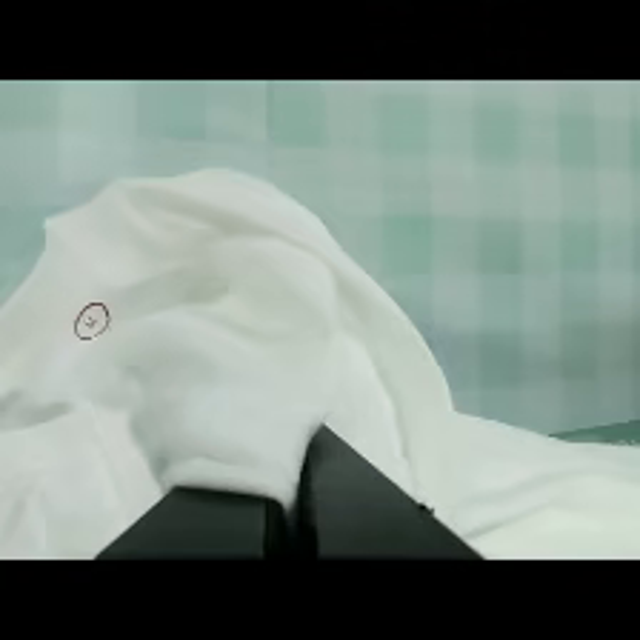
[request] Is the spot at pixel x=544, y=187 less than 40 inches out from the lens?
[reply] Yes.
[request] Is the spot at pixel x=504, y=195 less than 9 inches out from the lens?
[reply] No.
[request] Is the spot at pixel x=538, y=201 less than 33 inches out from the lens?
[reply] Yes.
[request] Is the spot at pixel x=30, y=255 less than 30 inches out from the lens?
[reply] Yes.
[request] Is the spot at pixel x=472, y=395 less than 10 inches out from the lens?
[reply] No.
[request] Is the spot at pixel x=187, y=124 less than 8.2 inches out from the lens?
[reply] No.
